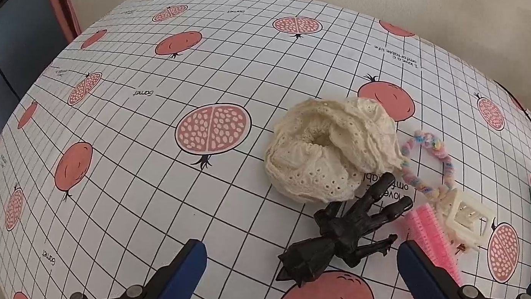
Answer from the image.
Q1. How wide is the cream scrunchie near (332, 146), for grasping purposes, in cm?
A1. 7.4 cm.

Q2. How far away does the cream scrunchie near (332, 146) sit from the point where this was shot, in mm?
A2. 162 mm.

